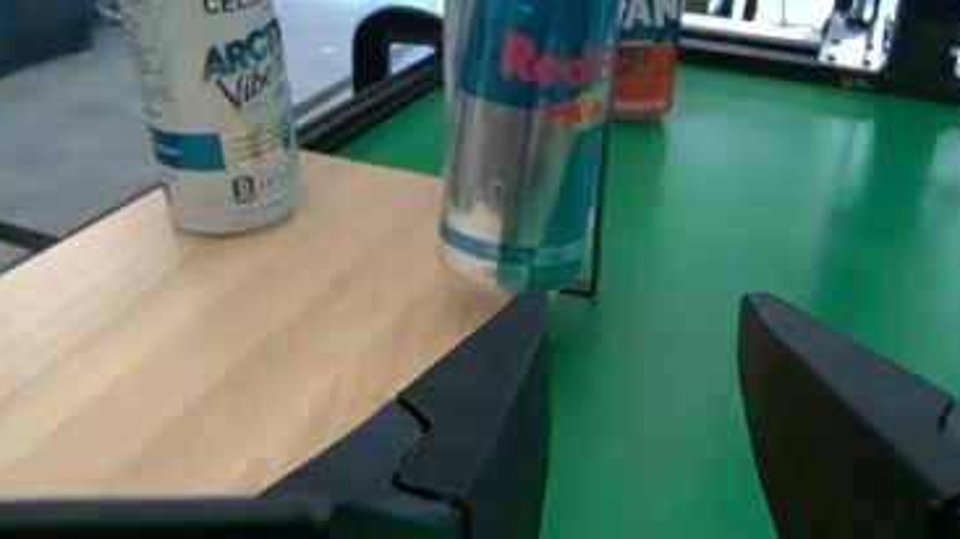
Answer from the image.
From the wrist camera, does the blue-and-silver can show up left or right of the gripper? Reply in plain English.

Compared with the jaws, the blue-and-silver can is off to the left.

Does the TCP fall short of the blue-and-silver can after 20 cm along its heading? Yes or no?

No.

